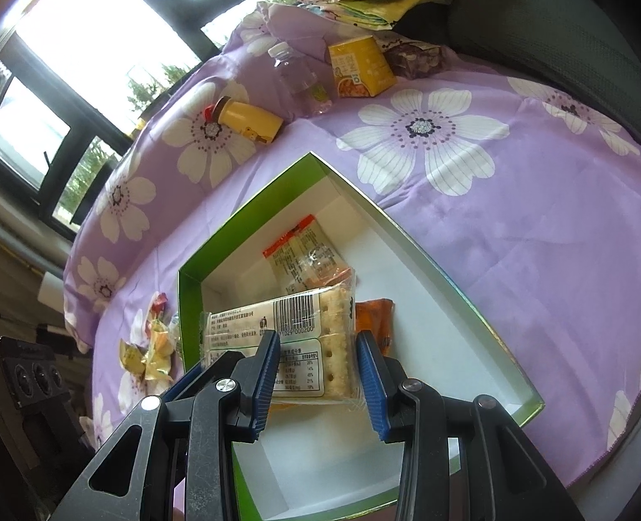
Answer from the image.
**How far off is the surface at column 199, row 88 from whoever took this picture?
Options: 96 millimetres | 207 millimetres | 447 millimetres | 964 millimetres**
447 millimetres

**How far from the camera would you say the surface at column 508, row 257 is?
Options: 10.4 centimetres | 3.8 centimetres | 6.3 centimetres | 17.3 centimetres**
17.3 centimetres

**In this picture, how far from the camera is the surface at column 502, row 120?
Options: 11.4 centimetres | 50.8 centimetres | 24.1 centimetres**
24.1 centimetres

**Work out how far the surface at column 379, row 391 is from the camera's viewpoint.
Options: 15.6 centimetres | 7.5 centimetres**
7.5 centimetres

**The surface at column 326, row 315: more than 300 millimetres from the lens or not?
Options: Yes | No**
No

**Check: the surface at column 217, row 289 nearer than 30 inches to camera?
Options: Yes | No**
Yes

